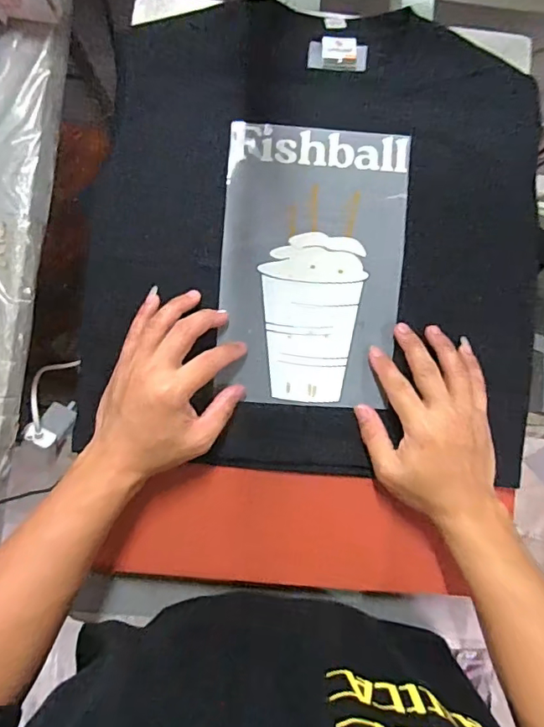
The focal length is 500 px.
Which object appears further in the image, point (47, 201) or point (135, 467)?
point (47, 201)

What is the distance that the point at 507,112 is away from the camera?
0.467 m

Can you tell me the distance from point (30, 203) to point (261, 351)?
0.349 m

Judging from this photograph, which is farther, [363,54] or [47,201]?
[47,201]

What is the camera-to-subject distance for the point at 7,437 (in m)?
0.589

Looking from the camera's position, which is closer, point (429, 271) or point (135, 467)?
point (135, 467)

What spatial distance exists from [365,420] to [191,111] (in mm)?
331

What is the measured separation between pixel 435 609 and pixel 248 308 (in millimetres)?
332

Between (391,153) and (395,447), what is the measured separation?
0.271 m

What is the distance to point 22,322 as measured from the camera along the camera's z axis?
23.08 inches

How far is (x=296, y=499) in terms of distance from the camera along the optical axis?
47.1 centimetres

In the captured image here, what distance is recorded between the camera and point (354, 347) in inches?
18.16

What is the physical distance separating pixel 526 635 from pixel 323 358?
25.8cm

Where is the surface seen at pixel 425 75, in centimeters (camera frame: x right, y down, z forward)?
(14.9, -28.0, 47.1)

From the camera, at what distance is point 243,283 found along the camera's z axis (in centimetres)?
45.6

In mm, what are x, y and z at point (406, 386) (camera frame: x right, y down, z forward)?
(116, 19, 437)

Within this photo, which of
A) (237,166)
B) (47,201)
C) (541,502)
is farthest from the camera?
(541,502)

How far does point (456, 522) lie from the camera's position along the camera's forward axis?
41.6 cm

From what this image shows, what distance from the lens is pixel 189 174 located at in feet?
1.527

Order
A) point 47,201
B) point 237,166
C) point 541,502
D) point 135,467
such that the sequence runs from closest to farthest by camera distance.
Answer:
point 135,467 < point 237,166 < point 47,201 < point 541,502

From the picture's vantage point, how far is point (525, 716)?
0.365 m

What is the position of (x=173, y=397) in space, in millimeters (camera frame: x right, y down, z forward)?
(-76, 26, 393)

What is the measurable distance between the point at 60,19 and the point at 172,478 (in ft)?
1.790
